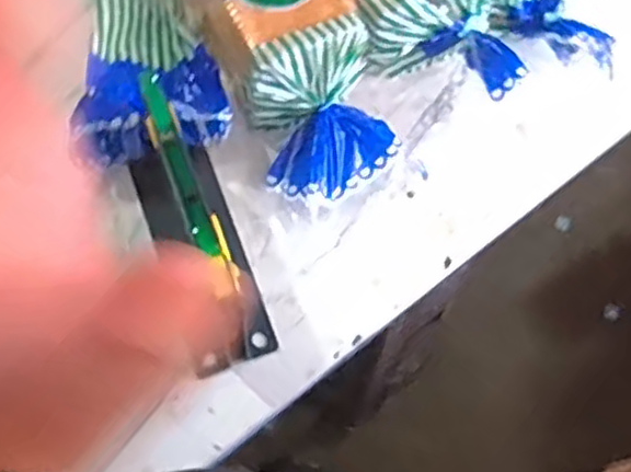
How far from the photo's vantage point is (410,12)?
0.675m

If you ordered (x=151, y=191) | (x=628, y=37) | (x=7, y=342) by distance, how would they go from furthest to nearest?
(x=628, y=37) > (x=151, y=191) > (x=7, y=342)

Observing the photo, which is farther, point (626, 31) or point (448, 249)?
point (626, 31)

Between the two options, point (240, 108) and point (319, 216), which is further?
point (240, 108)

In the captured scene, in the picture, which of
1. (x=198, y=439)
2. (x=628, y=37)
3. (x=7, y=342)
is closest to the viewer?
(x=7, y=342)

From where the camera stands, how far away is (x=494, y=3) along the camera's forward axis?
74.1 cm

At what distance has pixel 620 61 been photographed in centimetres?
79.3

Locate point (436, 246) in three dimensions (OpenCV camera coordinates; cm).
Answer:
(11.2, 1.0, 69.2)

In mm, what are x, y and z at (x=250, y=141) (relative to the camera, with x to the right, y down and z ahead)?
(-62, -90, 726)

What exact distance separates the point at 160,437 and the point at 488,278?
93.0cm

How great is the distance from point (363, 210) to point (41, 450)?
0.577 meters

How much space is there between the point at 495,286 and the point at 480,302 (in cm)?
4.4

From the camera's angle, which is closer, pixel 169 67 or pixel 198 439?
pixel 198 439

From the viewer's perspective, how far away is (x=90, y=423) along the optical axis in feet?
0.410

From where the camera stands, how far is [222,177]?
2.295 ft

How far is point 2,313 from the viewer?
11.6 centimetres

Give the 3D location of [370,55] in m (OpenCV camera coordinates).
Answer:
(0.051, -0.167, 0.701)

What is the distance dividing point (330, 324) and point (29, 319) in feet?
1.769

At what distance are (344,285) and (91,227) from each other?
236 mm

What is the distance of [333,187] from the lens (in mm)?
681

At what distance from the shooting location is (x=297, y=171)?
0.679 m

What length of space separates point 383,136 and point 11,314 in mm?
595

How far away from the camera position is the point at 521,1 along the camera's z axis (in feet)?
2.449
